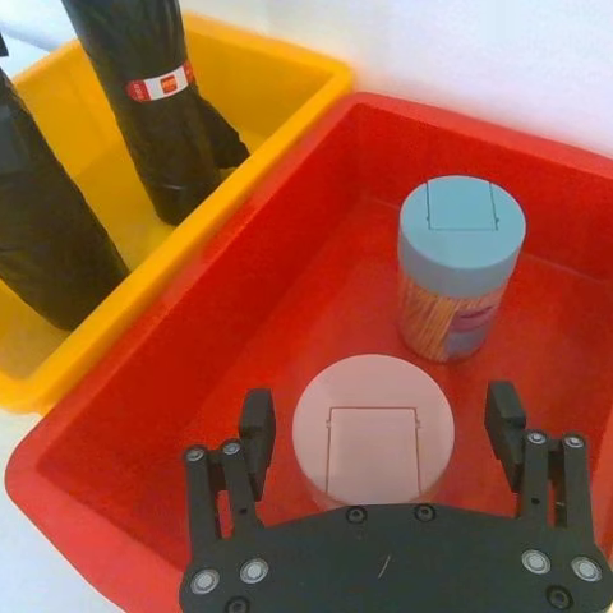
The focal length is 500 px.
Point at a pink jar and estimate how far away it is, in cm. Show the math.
Pixel: (370, 447)
Edges: (293, 429), (454, 429)
Size in pixels = 454 − 293 = 161 px
True size ≈ 5.0 cm
Distance = focal length × true size ÷ size in pixels = 500 × 5.0 ÷ 161 = 15.5 cm
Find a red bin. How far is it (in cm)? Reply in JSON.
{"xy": [588, 244], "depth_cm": 26.1}
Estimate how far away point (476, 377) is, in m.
0.249
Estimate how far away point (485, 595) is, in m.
0.091
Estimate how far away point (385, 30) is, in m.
0.266
